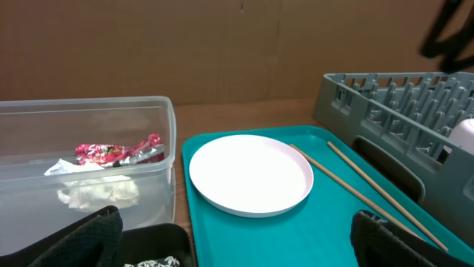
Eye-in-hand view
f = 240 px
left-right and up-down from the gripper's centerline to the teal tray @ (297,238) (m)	right by 0.072; down by 0.166
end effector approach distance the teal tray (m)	0.132
